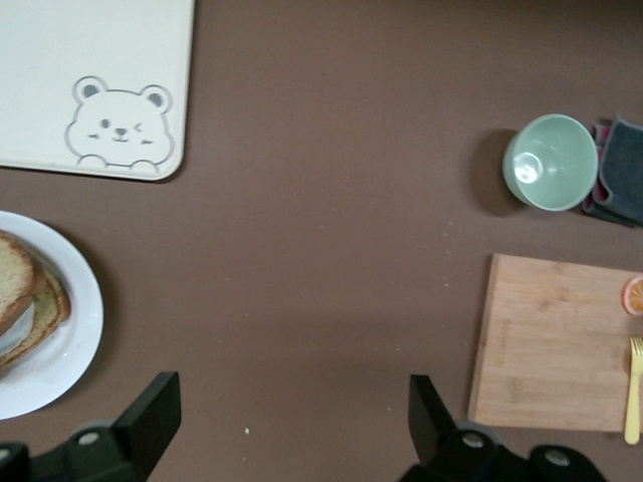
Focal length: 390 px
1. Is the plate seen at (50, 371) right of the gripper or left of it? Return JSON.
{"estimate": "left"}
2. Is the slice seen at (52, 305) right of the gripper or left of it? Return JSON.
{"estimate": "left"}
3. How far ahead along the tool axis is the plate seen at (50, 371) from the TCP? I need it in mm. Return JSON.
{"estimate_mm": 264}
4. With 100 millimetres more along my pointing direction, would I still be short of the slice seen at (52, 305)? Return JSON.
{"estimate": true}
